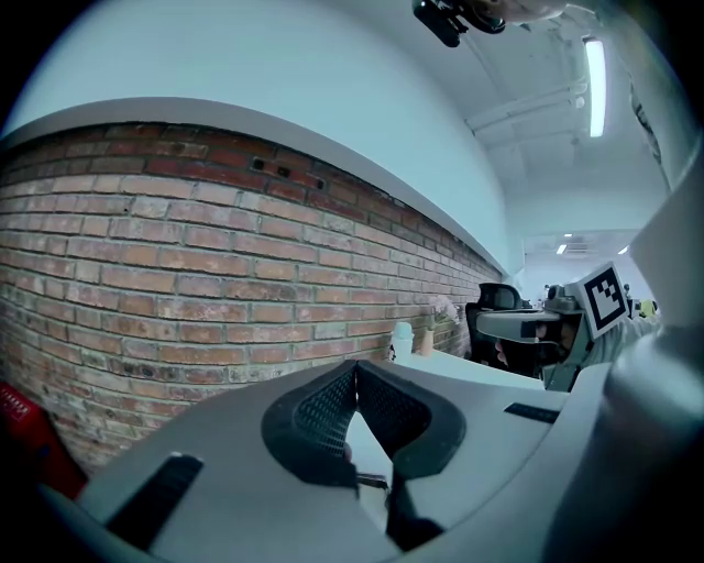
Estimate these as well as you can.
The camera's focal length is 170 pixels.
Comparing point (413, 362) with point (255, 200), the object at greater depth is point (413, 362).
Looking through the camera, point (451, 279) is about 98 centimetres away.
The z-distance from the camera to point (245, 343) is 37 centimetres.
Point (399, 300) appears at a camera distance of 69 centimetres.
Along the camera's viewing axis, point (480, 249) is 107 centimetres out.
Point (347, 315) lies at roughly 55 centimetres from the camera.
